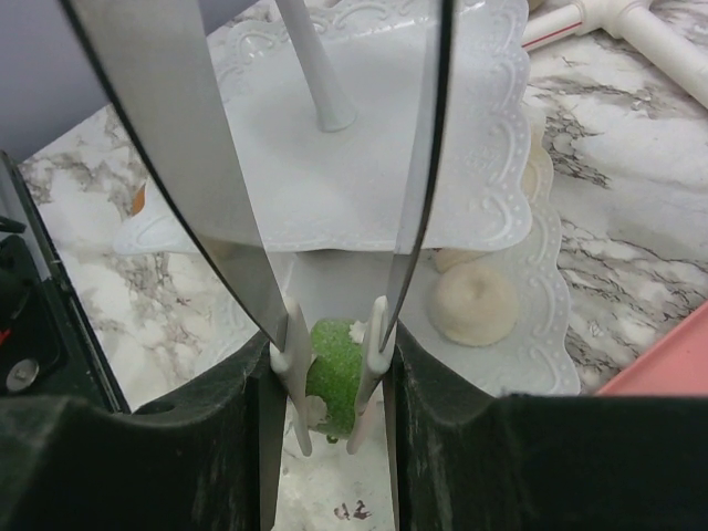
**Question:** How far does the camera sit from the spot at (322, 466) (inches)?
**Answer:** It's about 10.7 inches away.

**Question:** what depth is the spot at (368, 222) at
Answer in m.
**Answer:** Depth: 0.183 meters.

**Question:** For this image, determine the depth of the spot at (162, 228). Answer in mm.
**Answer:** Depth: 212 millimeters.

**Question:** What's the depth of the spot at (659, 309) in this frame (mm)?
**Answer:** Its depth is about 270 millimeters.

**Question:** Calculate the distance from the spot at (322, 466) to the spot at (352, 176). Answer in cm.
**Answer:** Around 18.1 centimeters.

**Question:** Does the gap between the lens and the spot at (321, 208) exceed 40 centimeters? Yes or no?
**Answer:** no

